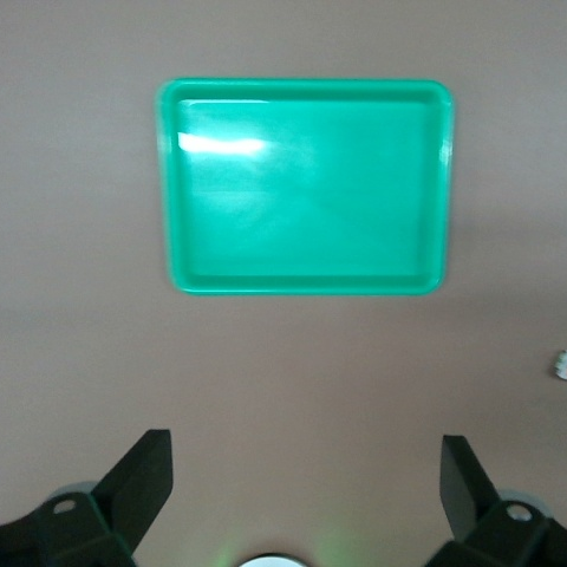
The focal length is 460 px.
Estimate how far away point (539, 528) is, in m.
0.100
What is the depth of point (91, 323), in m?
0.600
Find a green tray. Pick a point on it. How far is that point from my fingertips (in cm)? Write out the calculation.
Where the fingertips would meet: pixel (306, 461), depth ≈ 16.4 cm
Green tray: pixel (306, 186), depth ≈ 56.6 cm
Forward = object depth − fingertip depth = 56.6 − 16.4 = 40.2 cm
Right of the fingertips ≈ -2.6 cm
Down from the fingertips ≈ -18.9 cm
Total distance = √(forward² + right² + down²) = √(40.2² + (-2.6)² + (-18.9)²) = 44.5 cm
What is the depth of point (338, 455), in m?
0.656
